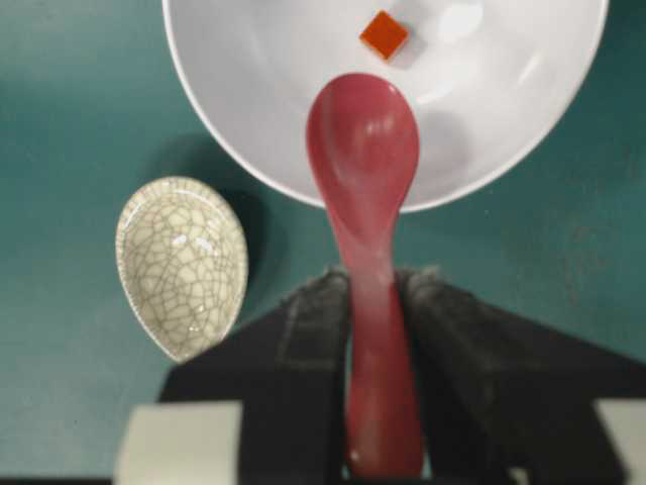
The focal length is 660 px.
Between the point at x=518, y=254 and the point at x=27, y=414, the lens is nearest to the point at x=518, y=254.
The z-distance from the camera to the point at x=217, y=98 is 25.3 centimetres.
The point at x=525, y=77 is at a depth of 24.7 centimetres.
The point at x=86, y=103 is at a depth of 32.4 centimetres.
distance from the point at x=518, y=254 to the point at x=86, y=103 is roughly 22.2 centimetres
